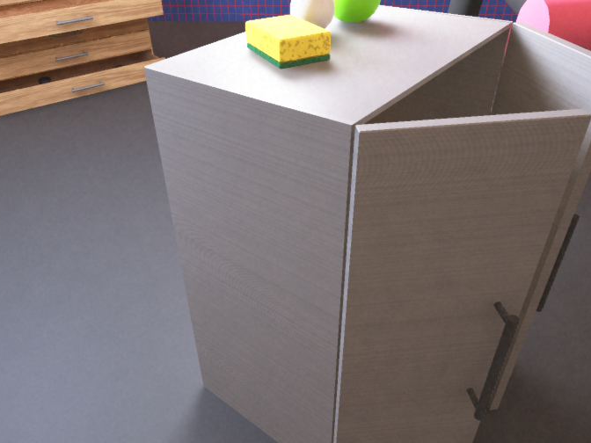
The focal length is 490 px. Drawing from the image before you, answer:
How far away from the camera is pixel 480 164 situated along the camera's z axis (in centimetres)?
42.6

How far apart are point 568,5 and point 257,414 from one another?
736 millimetres

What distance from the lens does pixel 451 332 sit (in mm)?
550

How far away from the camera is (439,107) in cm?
76.9

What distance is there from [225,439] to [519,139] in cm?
63.4

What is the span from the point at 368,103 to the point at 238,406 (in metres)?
0.580

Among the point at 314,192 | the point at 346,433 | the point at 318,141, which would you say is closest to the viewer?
the point at 318,141

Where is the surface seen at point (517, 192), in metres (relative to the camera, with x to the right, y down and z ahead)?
(0.198, -0.026, 0.449)

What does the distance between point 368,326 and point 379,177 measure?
0.185 m

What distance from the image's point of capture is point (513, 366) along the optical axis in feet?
2.517

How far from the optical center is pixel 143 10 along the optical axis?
77.22 inches

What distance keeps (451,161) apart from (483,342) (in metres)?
0.251

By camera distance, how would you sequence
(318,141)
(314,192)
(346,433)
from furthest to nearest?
(346,433), (314,192), (318,141)

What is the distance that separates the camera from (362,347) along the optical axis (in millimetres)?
547

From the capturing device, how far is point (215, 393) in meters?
0.847

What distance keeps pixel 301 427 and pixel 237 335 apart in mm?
164

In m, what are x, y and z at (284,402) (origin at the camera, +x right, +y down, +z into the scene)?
(-0.016, 0.260, 0.703)

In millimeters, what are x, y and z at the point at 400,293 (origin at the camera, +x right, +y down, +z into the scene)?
(106, 73, 504)

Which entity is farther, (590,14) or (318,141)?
(590,14)

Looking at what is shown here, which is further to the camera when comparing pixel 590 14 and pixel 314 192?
pixel 590 14

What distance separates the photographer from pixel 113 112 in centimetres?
189.6

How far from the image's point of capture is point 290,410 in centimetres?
70.4
